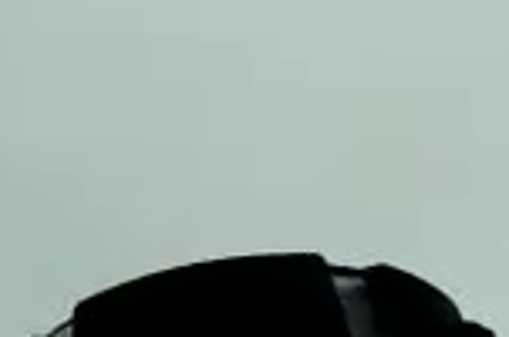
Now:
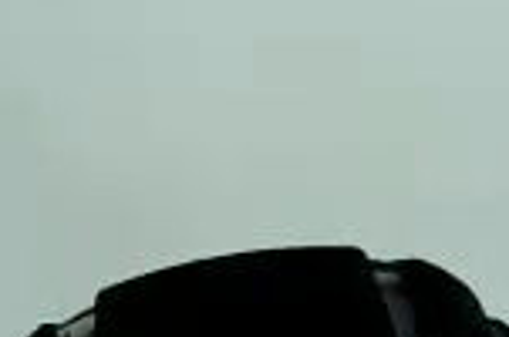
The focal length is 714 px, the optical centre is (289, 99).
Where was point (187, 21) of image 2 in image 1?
[193, 44]
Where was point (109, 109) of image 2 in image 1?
[118, 138]
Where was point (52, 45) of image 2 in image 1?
[61, 82]
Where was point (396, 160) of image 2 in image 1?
[409, 158]
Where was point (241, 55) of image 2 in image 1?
[248, 71]
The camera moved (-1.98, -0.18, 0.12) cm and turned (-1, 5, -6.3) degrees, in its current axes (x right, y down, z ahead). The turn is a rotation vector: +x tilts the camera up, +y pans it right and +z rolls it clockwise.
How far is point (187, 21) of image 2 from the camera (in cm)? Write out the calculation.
In image 1: (193, 44)
Lens distortion: small
Corrected for the turn = (193, 44) rotated by (1, -5, 6.3) degrees = (136, 17)
Shift in x = 136 − 187 = -51 px
Pixels from centre = 136 − 289 = -153 px
Depth = (focal length × move right − pixels from centre × move ahead) ÷ shift = (714 × (-1.98) − (-153) × 0.12) ÷ (-51) = (-1413.72 − (-18.36)) ÷ (-51) = -1395.36 ÷ (-51) = 27.4 cm
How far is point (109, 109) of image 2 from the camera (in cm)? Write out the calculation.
In image 1: (118, 138)
Lens distortion: small
Corrected for the turn = (118, 138) rotated by (1, -5, 6.3) degrees = (48, 103)
Shift in x = 48 − 109 = -61 px
Pixels from centre = 48 − 289 = -241 px
Depth = (focal length × move right − pixels from centre × move ahead) ÷ shift = (714 × (-1.98) − (-241) × 0.12) ÷ (-61) = (-1413.72 − (-28.92)) ÷ (-61) = -1384.8 ÷ (-61) = 22.7 cm
